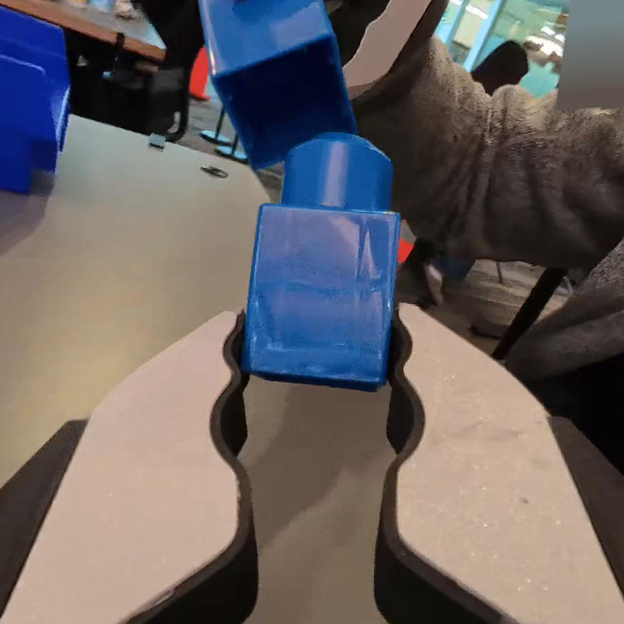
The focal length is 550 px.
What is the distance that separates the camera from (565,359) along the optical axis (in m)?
0.354

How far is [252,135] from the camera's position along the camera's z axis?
0.512ft

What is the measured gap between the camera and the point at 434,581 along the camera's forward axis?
0.064 m

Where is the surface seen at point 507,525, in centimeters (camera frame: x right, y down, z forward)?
(2.6, 2.9, 7.1)

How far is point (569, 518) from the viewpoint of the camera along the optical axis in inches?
2.82

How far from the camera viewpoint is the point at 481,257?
477mm

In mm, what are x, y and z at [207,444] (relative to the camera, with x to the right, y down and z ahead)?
(-16, 21, 85)

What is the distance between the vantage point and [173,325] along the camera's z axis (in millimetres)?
376

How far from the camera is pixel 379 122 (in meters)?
0.368

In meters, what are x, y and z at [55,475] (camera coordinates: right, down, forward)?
(-0.038, 0.025, 0.079)

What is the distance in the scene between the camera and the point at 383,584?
0.071m

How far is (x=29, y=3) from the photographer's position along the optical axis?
1462 mm
